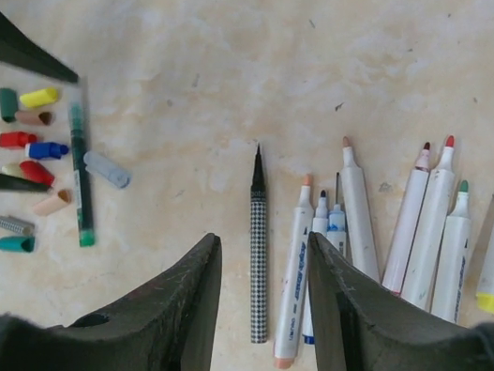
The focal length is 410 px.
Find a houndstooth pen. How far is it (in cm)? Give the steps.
Pixel: (259, 258)
Edges: (259, 144), (259, 343)
Size in the image = 343 - 144 = 199 px
True size ≈ 12.1 cm
Distance = focal length · true size / size in the image = 410 · 12.1 / 199 = 24.9 cm
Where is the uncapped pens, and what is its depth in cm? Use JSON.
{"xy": [436, 230], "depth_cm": 21.2}
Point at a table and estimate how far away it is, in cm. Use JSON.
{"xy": [187, 42], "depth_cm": 30.1}
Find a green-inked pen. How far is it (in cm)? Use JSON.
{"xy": [80, 178], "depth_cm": 30.7}
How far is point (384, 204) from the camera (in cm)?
23.1
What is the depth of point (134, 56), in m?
0.32
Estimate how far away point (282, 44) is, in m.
0.27
